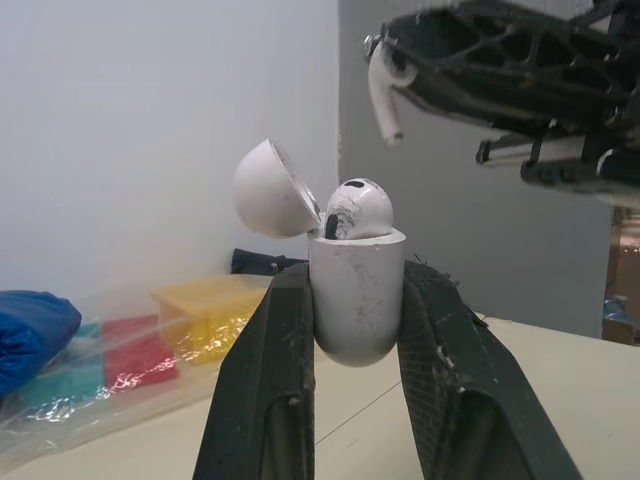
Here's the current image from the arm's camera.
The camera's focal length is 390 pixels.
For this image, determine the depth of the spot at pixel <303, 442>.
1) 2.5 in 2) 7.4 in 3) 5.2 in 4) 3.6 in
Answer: 1
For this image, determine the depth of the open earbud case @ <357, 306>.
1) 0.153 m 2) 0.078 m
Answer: 2
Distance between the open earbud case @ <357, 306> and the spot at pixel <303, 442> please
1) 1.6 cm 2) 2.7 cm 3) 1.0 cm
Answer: 2
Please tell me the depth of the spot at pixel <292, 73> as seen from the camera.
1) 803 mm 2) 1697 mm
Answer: 1
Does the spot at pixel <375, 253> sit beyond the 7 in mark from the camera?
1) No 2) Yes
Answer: 1
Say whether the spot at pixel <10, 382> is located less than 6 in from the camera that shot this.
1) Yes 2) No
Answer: 2
